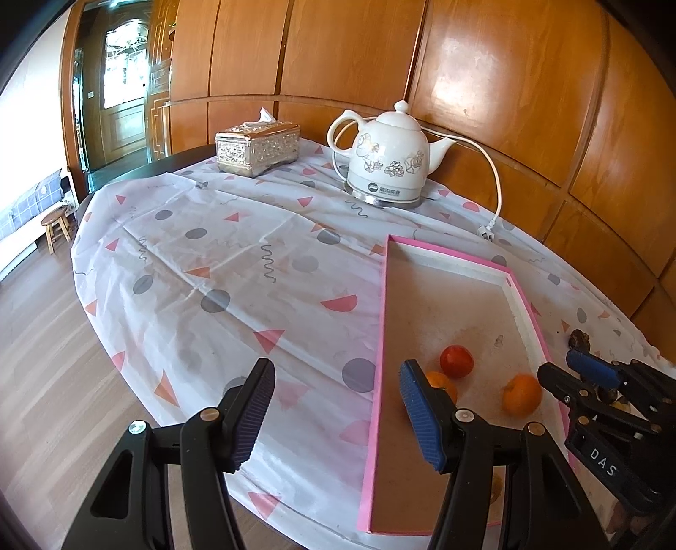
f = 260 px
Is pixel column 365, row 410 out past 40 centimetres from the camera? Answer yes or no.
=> No
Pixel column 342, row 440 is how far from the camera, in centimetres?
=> 16.3 centimetres
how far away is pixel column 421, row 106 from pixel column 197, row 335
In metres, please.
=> 0.582 metres
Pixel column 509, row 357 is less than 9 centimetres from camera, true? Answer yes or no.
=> No
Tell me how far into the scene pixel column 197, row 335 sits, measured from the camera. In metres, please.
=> 0.204 metres
